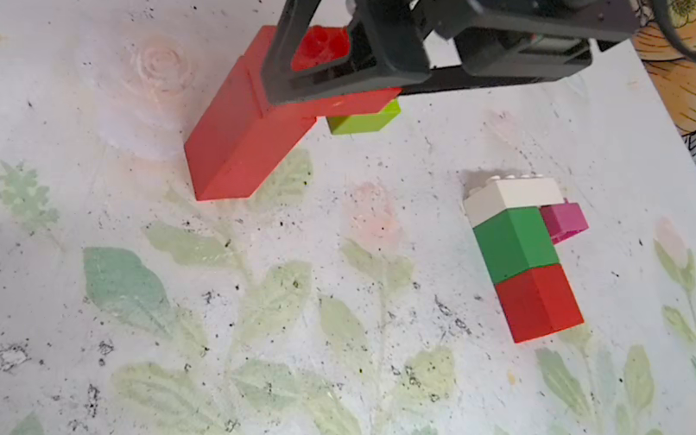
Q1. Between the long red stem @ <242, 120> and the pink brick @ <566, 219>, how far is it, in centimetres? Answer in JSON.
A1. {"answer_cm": 26.2}

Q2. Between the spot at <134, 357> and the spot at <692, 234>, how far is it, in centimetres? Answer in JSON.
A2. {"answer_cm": 53.6}

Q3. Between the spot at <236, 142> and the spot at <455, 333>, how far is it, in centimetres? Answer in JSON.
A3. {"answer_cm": 18.4}

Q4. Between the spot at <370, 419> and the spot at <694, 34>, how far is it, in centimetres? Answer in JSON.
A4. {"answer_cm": 64.4}

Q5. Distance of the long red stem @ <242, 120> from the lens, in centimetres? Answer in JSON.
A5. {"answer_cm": 25.8}

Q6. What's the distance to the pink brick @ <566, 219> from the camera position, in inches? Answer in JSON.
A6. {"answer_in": 16.8}

